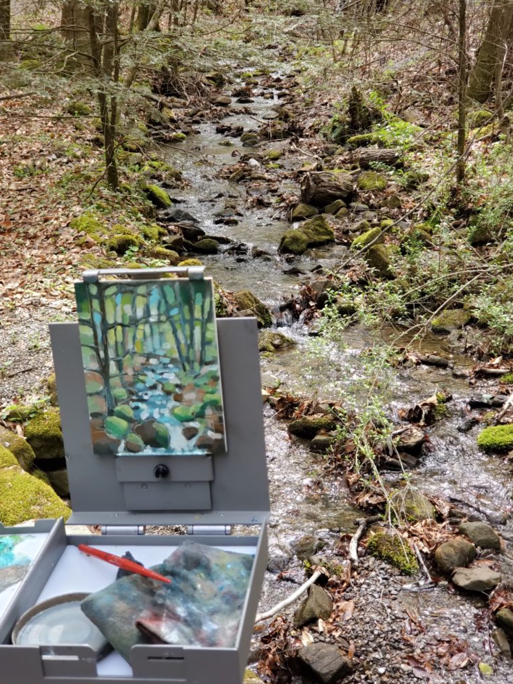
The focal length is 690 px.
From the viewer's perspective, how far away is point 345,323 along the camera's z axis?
675cm

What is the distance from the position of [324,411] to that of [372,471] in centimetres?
99

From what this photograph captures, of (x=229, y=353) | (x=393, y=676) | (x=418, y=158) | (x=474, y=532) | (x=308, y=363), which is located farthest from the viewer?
(x=418, y=158)

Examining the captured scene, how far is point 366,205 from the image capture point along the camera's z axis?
483 inches

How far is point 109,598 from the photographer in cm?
174

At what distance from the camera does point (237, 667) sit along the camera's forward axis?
1561mm

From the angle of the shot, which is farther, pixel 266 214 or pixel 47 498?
pixel 266 214

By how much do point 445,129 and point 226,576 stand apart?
11.7 meters

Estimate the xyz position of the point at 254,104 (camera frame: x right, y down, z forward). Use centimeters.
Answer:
(-6, -672, 1950)

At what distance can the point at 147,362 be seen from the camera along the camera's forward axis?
2.08 metres

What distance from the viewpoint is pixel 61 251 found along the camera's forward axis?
9.03m

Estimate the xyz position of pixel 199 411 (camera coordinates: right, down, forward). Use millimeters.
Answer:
(-172, 210, 2083)

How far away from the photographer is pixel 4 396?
6040 millimetres

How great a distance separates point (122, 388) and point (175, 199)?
11723 mm

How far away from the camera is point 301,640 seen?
13.1 feet

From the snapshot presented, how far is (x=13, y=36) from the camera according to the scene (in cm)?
1488

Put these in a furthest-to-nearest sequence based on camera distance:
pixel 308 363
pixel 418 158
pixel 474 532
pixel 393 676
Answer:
pixel 418 158
pixel 308 363
pixel 474 532
pixel 393 676

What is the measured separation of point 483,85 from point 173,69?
7.34 m

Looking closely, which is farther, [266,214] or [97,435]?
[266,214]

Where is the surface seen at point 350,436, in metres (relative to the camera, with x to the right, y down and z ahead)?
(0.82, 0.81, 5.96)

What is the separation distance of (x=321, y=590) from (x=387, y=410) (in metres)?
2.64

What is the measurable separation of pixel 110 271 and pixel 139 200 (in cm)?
1017

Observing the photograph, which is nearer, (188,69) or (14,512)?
(14,512)
